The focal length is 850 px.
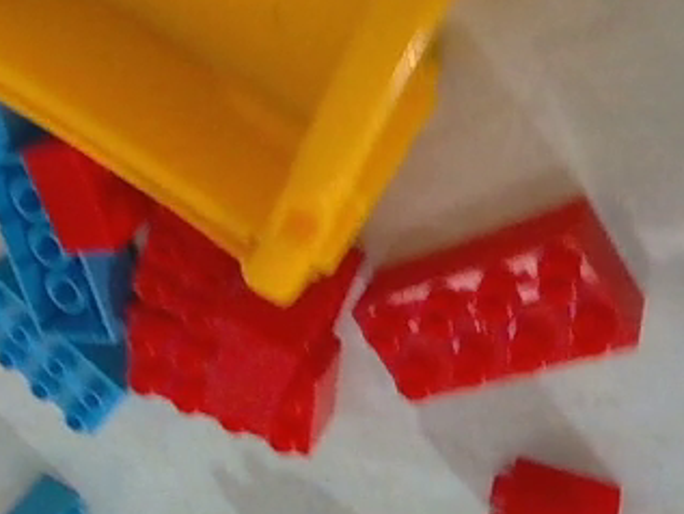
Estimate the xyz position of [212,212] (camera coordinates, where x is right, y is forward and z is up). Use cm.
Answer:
(-3.0, 19.3, 1.0)

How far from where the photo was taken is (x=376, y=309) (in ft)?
0.73

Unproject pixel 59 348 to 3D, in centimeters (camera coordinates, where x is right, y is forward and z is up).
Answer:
(-9.4, 28.0, -3.0)

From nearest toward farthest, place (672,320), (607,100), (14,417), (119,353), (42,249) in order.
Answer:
(607,100) < (672,320) < (42,249) < (119,353) < (14,417)

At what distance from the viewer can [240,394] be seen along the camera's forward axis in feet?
0.82

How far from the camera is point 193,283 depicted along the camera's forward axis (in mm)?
239

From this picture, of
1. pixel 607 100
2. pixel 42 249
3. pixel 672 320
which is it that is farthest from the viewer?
pixel 42 249

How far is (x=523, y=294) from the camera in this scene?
0.655 ft

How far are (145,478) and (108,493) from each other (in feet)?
0.09

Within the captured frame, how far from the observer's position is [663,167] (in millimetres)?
194

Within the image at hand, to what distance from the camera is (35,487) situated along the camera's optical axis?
353 millimetres

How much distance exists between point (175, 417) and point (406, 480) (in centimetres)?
8.5

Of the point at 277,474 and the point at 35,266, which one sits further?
the point at 277,474

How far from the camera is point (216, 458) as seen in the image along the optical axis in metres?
0.31

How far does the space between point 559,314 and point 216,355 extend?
0.10m

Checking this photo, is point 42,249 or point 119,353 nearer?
point 42,249

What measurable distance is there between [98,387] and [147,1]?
0.435ft

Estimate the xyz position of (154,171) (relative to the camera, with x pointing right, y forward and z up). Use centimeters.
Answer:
(-4.4, 19.3, 2.0)

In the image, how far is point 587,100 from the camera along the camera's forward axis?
0.630 feet

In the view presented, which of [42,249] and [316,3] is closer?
[316,3]

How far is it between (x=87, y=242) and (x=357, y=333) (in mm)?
82

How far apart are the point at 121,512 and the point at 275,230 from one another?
24.3 cm

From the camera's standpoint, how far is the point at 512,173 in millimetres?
208
